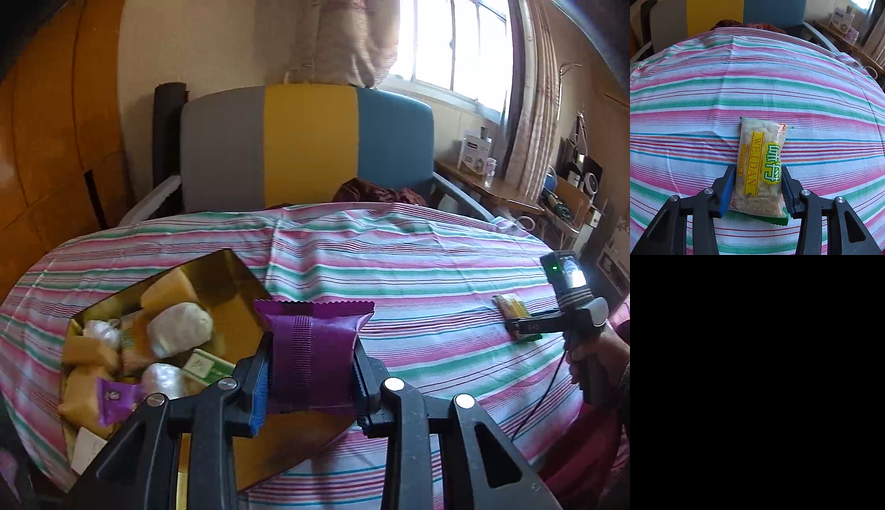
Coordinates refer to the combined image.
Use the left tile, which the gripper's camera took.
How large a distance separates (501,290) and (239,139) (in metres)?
1.00

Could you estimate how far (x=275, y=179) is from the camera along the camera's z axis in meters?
0.93

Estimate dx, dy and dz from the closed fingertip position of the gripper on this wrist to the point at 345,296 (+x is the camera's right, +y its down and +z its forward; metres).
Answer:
(0.050, -0.004, 0.203)

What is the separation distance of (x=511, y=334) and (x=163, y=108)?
1.42 meters

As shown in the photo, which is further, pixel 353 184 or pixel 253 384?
pixel 353 184

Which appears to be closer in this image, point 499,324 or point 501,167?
point 499,324

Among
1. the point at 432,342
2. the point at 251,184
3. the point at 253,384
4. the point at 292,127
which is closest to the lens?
the point at 253,384

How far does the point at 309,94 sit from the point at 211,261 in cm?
86.6

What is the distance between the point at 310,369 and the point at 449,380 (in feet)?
0.76

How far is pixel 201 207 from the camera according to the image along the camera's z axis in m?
0.96

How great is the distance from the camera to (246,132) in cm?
83.2

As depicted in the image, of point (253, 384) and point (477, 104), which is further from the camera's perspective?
point (477, 104)

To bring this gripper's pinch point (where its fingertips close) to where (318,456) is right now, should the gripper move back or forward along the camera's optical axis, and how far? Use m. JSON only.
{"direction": "forward", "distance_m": 0.042}

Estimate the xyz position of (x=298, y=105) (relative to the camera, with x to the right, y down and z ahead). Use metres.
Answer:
(-0.048, -0.678, 0.800)

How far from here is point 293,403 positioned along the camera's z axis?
9.0cm

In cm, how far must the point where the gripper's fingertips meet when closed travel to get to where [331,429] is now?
13.1

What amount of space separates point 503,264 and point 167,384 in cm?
64.2

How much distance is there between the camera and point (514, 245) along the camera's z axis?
0.50 meters

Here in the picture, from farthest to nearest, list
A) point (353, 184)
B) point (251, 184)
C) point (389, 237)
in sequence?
point (251, 184)
point (353, 184)
point (389, 237)

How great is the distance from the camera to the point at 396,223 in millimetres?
505

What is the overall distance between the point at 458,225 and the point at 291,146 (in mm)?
684

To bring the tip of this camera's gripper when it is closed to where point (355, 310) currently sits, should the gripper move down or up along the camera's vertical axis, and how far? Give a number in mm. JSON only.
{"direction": "up", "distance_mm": 18}

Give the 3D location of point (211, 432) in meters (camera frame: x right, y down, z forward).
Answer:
(-0.026, 0.043, 0.051)

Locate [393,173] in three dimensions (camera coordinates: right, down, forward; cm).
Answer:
(36.4, -43.7, 93.7)

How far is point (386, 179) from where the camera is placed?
947 millimetres

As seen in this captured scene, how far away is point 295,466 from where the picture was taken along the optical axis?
16.4 centimetres

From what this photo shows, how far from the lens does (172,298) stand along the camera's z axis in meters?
0.26
